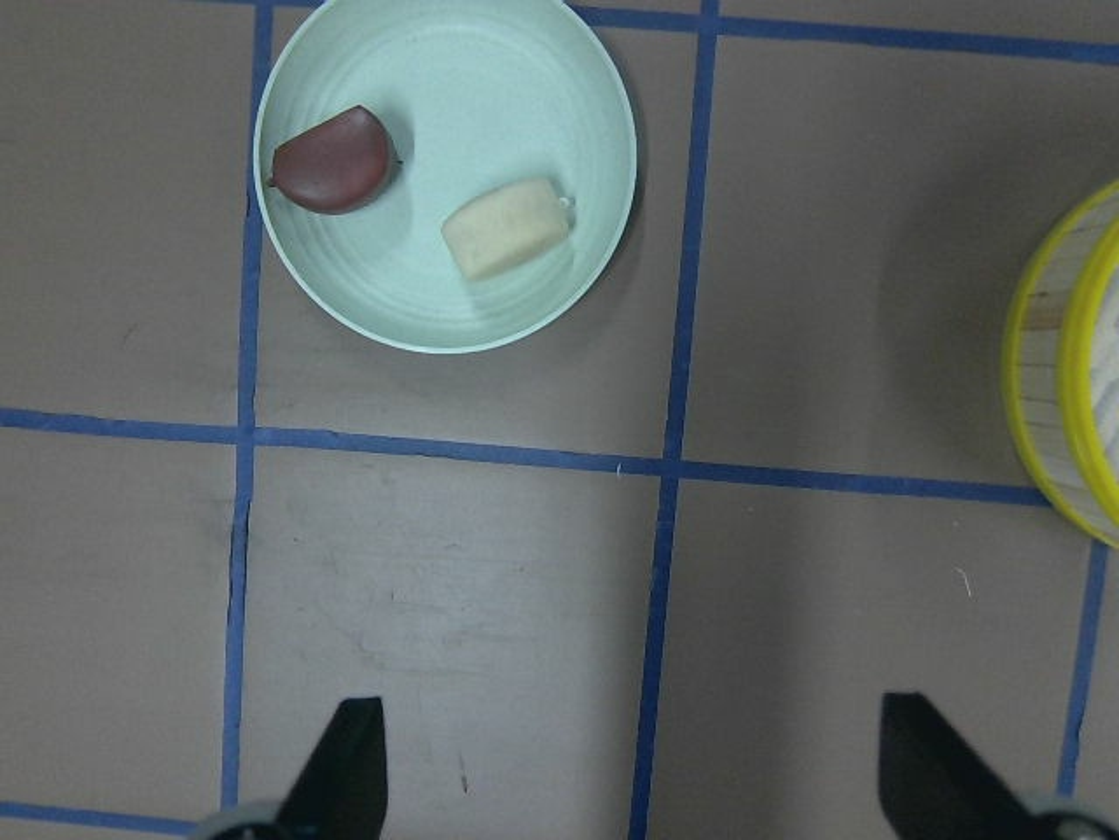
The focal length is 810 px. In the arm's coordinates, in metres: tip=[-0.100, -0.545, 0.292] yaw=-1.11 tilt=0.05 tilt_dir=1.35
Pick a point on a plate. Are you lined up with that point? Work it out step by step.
Plate: pixel (492, 95)
Where the gripper would land: (607, 486)
Offset right in the picture ≈ -0.062 m
Offset up in the picture ≈ 0.213 m
Picture right, in the arm's axes = (cos(yaw), sin(yaw)) = (cos(-1.11), sin(-1.11)) = (0.445, -0.896)
Picture up, in the arm's axes = (-sin(yaw), cos(yaw)) = (0.896, 0.445)
Move = offset right × picture right + offset up × picture up = -0.062 × (0.445, -0.896) + 0.213 × (0.896, 0.445) = (0.163, 0.150) m
New position = tip + move = (-0.100, -0.545) + (0.163, 0.150) = (0.063, -0.395) m
Distance to move = √(0.163² + 0.150²) = 0.222 m
Lined up (within 0.02 m)? 0.222 ≥ 0.02, so no
